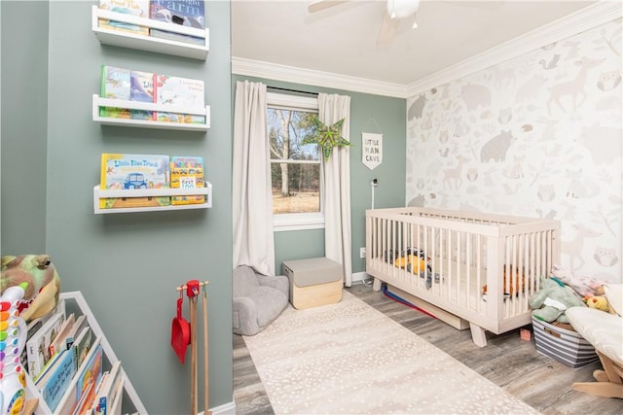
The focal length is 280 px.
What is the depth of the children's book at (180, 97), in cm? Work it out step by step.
Endpoints: (155, 99), (205, 99)
Actual span ≈ 20.6 cm
Span in the image = 205 - 155 = 50 px
Depth = focal length * actual span / span in the image = 280 * 20.6 / 50 = 115.4 cm
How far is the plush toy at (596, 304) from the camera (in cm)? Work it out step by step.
Endpoints: (585, 301), (608, 306)
Actual span ≈ 15.1 cm
Span in the image = sqrt((608 - 585)^2 + (306 - 301)^2) = 24 px
Depth = focal length * actual span / span in the image = 280 * 15.1 / 24 = 176.2 cm
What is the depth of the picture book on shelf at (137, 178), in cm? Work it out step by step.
Endpoints: (100, 181), (169, 181)
Actual span ≈ 27.4 cm
Span in the image = 169 - 100 = 69 px
Depth = focal length * actual span / span in the image = 280 * 27.4 / 69 = 111.2 cm
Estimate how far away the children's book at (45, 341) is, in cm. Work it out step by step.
Endpoints: (60, 307), (32, 377)
Actual span ≈ 21.6 cm
Span in the image = sqrt((60 - 32)^2 + (377 - 307)^2) = 75 px
Depth = focal length * actual span / span in the image = 280 * 21.6 / 75 = 80.6 cm
